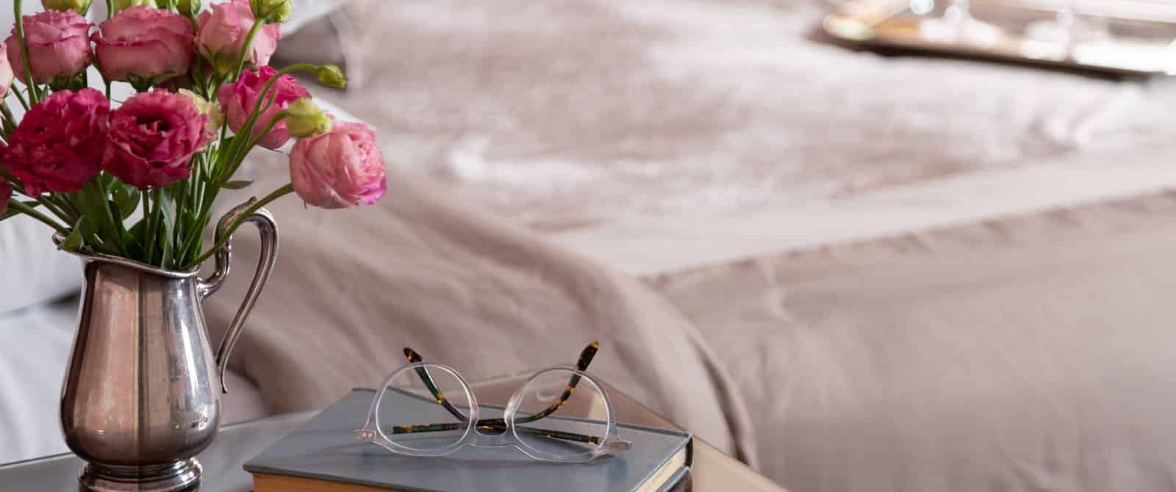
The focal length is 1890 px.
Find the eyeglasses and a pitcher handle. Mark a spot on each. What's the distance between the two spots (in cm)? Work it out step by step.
Eyeglasses: at (501, 424), depth ≈ 105.3 cm
Pitcher handle: at (258, 278), depth ≈ 102.4 cm
Offset in the image plane ≈ 15.4 cm
Depth offset = 105.3 − 102.4 = 2.9 cm
Straight-line distance = √(offset in the image plane² + depth offset²) = √(15.4² + 2.9²) = 15.7 cm
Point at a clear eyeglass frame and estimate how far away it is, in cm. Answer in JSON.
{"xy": [497, 425], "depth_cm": 105.2}
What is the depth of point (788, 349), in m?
1.45
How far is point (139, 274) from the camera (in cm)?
97.0
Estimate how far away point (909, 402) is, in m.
1.43
